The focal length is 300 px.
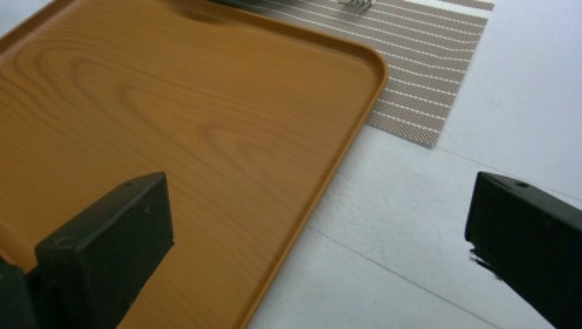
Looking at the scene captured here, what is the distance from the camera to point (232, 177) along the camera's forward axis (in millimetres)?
208

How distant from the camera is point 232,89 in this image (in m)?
0.249

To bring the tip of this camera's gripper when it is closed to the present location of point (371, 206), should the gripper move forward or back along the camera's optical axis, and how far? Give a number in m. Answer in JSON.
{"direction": "forward", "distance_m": 0.078}

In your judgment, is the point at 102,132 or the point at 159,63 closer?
the point at 102,132

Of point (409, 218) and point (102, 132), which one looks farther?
point (102, 132)

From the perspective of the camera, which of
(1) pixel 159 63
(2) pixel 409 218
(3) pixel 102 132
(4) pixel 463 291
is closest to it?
(4) pixel 463 291

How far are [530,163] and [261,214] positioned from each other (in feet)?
0.587

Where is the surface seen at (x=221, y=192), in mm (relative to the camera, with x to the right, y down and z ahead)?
(-47, 19, 203)

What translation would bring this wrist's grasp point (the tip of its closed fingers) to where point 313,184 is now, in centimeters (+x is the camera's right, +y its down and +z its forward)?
(0.7, 0.7, 8.7)

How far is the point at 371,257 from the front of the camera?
6.91 inches

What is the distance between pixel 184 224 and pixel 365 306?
122 millimetres

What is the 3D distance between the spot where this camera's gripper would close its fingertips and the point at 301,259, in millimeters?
84

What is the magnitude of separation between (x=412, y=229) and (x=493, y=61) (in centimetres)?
16.2

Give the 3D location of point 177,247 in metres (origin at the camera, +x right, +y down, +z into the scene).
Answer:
(-0.071, 0.053, 0.187)

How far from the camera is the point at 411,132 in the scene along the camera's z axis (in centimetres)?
21.3

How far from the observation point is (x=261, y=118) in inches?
9.08

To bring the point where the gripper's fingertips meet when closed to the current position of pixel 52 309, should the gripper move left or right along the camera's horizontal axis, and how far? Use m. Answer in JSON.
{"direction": "left", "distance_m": 0.052}

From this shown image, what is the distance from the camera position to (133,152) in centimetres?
22.9

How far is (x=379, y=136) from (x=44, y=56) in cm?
33.9

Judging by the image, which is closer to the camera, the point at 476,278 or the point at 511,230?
the point at 511,230

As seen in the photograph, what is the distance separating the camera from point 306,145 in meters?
0.214

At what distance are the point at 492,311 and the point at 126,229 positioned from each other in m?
0.181

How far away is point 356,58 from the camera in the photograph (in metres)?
0.247

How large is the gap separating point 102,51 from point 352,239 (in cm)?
29.8

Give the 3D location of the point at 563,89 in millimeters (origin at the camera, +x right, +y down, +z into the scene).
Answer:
(200, -55, 218)

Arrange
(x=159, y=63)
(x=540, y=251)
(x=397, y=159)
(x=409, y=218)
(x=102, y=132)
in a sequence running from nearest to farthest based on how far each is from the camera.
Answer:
(x=540, y=251) < (x=409, y=218) < (x=397, y=159) < (x=102, y=132) < (x=159, y=63)

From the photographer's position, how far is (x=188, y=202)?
20.3 cm
